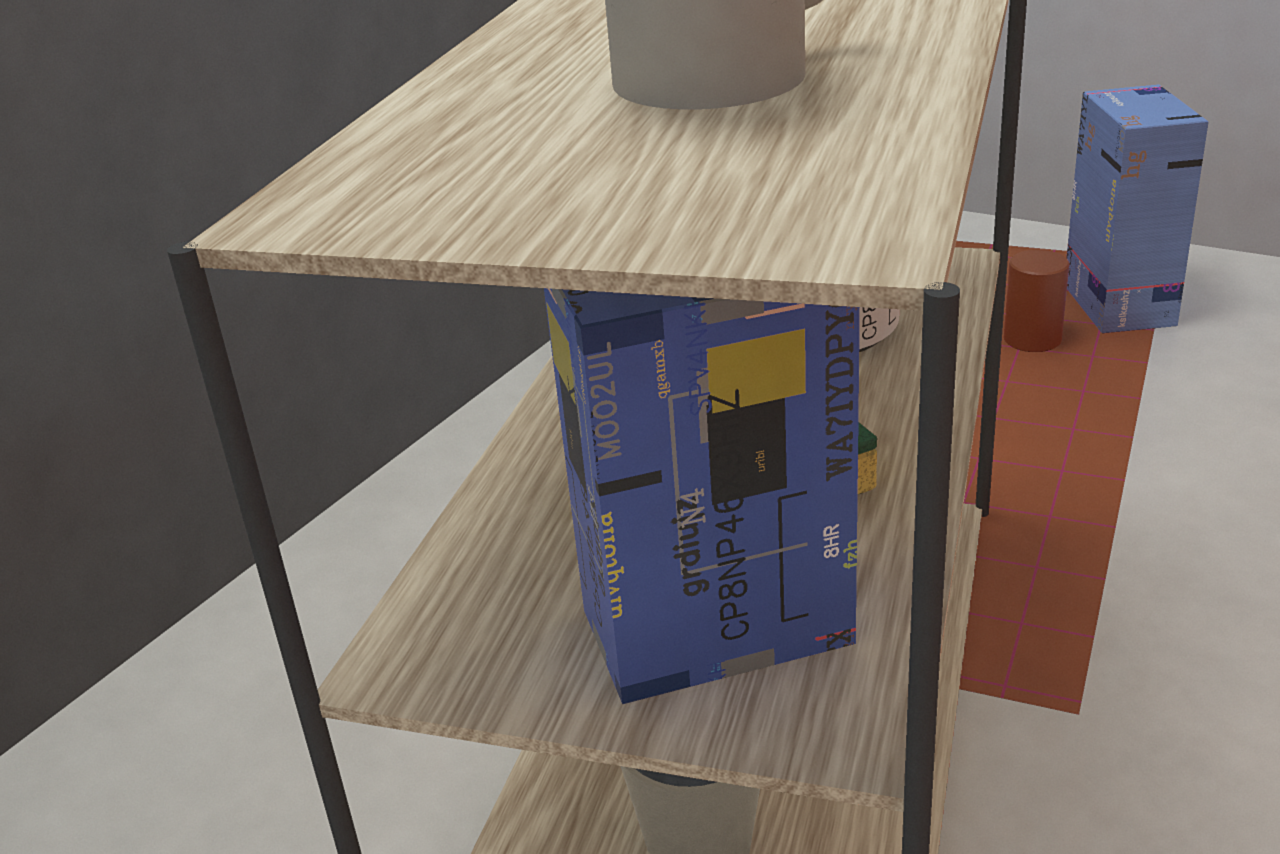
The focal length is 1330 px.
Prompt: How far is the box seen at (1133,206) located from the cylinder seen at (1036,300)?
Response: 10.4 centimetres

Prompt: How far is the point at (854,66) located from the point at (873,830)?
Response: 38.1 centimetres

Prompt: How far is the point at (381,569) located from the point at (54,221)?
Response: 38.7 centimetres

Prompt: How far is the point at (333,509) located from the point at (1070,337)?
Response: 61.3 centimetres

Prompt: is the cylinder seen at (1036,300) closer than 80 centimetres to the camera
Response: no

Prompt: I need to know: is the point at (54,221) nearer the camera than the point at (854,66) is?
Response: no

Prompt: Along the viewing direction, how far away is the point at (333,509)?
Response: 97.5 centimetres

